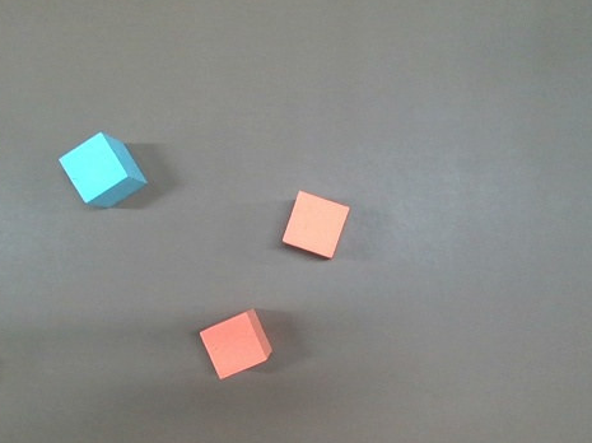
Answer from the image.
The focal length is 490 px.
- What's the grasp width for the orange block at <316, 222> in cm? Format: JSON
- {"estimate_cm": 5.9}
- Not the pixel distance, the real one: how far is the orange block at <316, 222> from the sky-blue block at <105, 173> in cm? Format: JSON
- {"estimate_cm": 24.4}
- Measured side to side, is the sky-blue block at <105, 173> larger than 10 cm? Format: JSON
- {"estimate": false}
